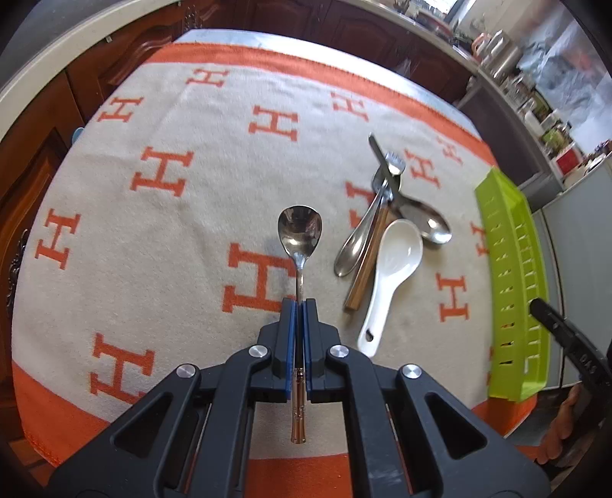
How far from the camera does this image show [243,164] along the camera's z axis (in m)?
0.17

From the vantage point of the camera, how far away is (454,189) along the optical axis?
0.814ft

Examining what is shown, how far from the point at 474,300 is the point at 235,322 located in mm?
229

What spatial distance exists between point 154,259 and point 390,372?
5.66 inches

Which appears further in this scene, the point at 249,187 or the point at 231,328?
the point at 249,187

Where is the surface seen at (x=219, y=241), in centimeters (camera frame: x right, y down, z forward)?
(-5.3, 0.0, 14.8)

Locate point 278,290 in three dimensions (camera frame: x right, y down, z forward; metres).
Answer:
(-0.013, 0.031, 0.146)

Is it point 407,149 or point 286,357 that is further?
point 407,149

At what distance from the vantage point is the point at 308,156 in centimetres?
19.6

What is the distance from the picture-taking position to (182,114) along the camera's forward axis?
181mm

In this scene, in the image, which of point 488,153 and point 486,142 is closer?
point 488,153

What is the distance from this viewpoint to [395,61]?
2.427 feet

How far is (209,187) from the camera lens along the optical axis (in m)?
0.16

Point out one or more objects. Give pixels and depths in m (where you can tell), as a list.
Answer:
- small metal spoon (300,231): 0.143 m
- fork (389,168)
- white ceramic spoon (394,264): 0.169 m
- steel ladle spoon (420,218): 0.200 m

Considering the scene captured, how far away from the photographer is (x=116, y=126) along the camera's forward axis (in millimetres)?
158

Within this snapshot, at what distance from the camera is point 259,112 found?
8.07 inches

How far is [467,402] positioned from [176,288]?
27.3 centimetres

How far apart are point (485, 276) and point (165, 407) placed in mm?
303
